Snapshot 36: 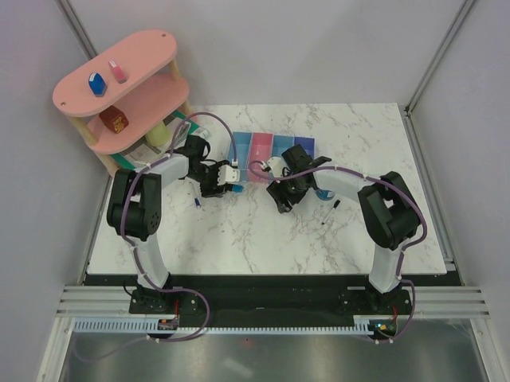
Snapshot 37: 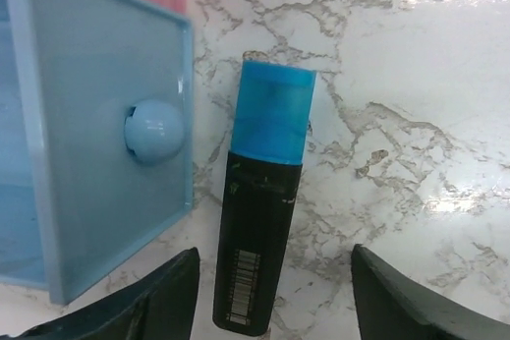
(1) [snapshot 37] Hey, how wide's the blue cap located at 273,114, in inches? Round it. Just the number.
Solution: 1
